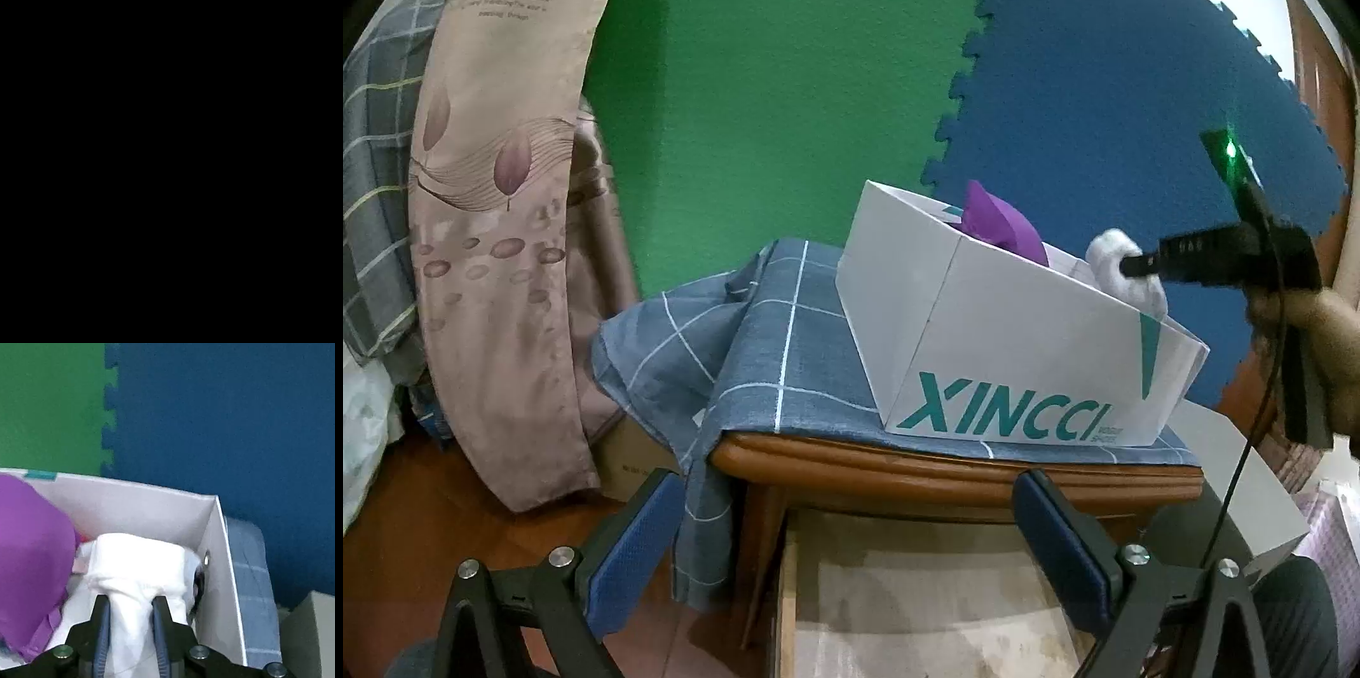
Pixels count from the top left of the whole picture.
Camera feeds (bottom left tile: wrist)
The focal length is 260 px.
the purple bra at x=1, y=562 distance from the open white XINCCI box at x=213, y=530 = 18.4 centimetres
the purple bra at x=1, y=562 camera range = 14.4 centimetres
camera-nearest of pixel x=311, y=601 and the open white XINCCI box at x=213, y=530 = the open white XINCCI box at x=213, y=530
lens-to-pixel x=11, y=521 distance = 16.0 centimetres
